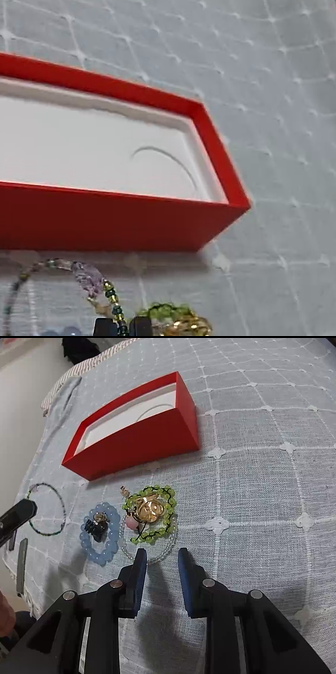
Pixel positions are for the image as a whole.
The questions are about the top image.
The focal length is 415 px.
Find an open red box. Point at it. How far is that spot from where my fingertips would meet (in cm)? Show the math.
Where the fingertips would meet: pixel (128, 322), depth ≈ 13.1 cm
Open red box: pixel (72, 225), depth ≈ 21.6 cm
Ahead = object depth − fingertip depth = 21.6 − 13.1 = 8.5 cm
Right of the fingertips ≈ -3.0 cm
Down from the fingertips ≈ -2.9 cm
Total distance = √(ahead² + right² + down²) = √(8.5² + (-3.0)² + (-2.9)²) = 9.5 cm
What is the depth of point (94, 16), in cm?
44.0
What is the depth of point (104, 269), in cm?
24.6
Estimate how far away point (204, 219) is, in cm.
25.3
